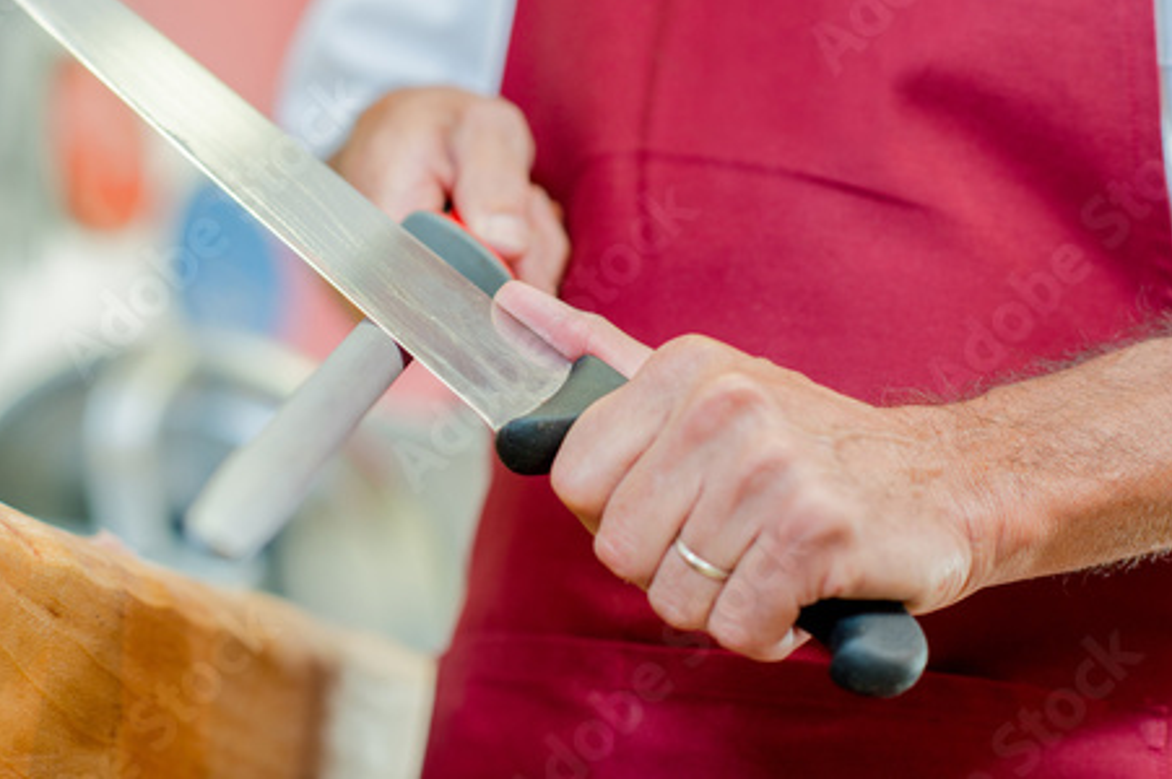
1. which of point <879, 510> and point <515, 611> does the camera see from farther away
It's point <515, 611>.
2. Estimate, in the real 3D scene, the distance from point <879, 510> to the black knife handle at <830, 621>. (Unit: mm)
I'd say 35 mm.
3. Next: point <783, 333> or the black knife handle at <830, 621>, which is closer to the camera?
The black knife handle at <830, 621>.
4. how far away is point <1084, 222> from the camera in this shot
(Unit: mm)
About 707 mm.
